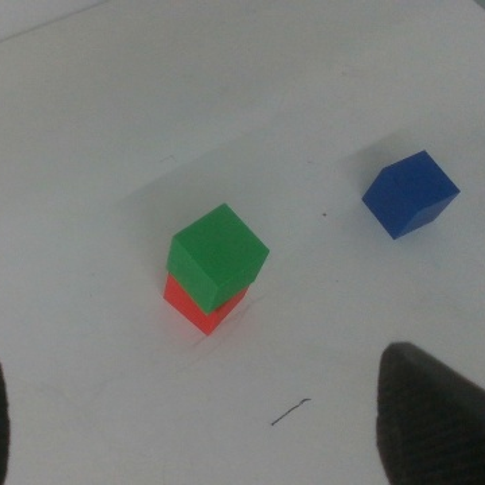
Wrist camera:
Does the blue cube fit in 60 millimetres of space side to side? no
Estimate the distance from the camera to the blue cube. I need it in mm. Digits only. 527
